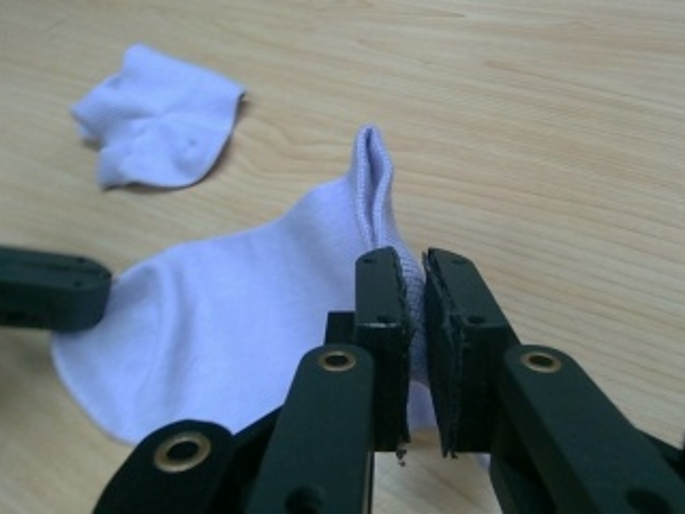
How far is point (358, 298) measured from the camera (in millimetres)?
85

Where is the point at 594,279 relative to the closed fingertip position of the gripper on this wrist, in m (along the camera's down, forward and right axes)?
(0.002, 0.061, 0.081)

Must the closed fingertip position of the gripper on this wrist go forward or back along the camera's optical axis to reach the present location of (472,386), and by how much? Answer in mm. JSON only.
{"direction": "back", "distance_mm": 37}

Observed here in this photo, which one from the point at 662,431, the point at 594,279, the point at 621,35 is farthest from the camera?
the point at 621,35

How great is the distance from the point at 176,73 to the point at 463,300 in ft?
0.86

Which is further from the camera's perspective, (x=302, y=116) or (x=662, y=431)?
(x=302, y=116)

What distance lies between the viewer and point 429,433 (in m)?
0.14

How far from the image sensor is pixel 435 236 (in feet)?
0.65

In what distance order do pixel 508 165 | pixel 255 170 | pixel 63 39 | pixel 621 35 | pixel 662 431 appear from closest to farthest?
pixel 662 431 → pixel 508 165 → pixel 255 170 → pixel 621 35 → pixel 63 39

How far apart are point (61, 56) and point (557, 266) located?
39.8 centimetres

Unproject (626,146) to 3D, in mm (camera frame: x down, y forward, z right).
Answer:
(-52, 212, 135)

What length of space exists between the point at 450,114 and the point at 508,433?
0.21 meters

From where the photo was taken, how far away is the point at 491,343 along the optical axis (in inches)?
2.94

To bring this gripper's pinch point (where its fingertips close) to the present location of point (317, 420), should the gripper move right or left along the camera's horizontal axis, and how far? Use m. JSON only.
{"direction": "left", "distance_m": 0.018}

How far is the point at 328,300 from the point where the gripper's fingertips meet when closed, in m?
0.06

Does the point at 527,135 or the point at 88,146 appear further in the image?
the point at 88,146

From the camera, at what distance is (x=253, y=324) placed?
179 mm

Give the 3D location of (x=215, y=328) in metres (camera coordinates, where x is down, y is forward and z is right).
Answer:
(0.027, 0.181, -0.048)

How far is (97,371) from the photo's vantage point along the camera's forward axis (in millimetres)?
180

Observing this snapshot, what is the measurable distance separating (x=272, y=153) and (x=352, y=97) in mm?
61

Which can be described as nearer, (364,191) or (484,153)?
(364,191)

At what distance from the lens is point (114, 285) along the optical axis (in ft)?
0.63

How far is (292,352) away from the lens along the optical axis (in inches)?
6.68

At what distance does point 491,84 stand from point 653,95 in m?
0.08

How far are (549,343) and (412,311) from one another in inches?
3.34

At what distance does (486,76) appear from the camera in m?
0.27

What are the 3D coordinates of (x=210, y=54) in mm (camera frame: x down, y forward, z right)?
(-145, 338, -94)
